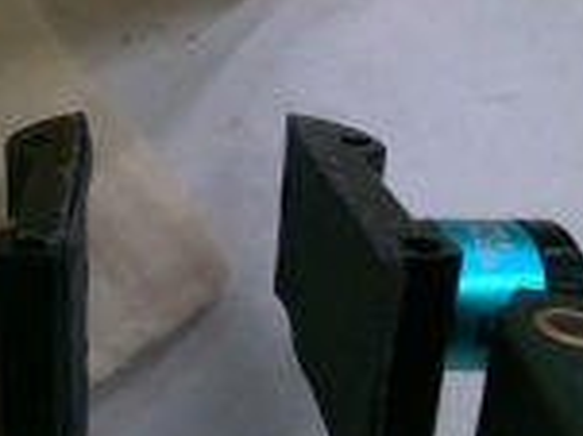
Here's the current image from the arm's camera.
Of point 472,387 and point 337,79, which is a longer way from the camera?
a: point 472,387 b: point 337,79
b

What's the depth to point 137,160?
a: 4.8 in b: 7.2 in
a

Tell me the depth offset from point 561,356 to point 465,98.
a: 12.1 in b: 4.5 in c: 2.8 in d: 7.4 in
c

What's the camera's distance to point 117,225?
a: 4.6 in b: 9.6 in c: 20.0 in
a

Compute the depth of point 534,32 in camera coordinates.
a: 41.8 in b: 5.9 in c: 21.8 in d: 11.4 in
b

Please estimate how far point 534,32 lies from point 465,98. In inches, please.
0.8 in

